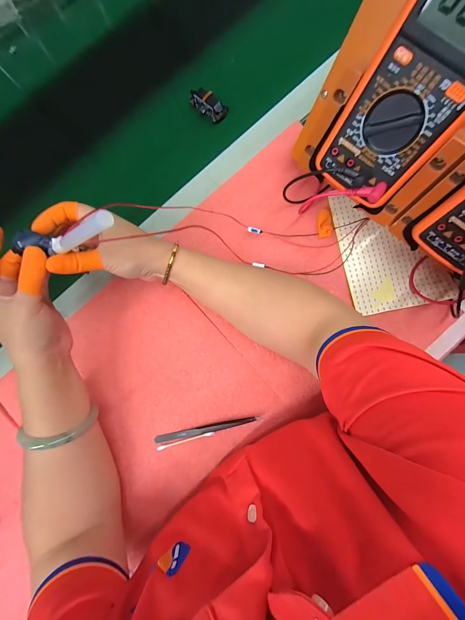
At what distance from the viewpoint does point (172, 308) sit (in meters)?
0.328

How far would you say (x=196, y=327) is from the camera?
1.066 ft

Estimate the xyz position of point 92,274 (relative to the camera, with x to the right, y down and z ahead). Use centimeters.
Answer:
(-18.7, -4.8, 33.6)

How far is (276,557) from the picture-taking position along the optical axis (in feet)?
0.558

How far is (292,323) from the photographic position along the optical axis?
261 mm

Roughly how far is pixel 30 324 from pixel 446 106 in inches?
14.93

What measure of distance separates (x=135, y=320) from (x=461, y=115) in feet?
1.204

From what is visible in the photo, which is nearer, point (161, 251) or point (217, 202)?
point (161, 251)

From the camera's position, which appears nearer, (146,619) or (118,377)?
(146,619)

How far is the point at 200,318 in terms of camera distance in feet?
1.066

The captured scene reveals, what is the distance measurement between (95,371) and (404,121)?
0.413m

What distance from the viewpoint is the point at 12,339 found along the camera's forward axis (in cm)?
22.4

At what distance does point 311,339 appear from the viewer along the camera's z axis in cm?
25.7

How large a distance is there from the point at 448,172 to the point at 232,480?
0.343 meters

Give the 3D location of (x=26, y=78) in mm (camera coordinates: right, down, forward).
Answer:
(-355, -400, 435)

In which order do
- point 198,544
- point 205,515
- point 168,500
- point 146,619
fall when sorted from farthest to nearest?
1. point 168,500
2. point 205,515
3. point 198,544
4. point 146,619

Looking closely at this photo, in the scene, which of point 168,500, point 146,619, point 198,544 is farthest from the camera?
point 168,500

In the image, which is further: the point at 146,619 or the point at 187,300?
the point at 187,300

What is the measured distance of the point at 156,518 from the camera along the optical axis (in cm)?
30.3

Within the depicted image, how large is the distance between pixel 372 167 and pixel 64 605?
462 millimetres

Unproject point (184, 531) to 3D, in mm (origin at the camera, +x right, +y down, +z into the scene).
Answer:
(-44, 203, 231)

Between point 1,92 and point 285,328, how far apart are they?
23.73 inches

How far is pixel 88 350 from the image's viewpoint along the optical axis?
12.92 inches
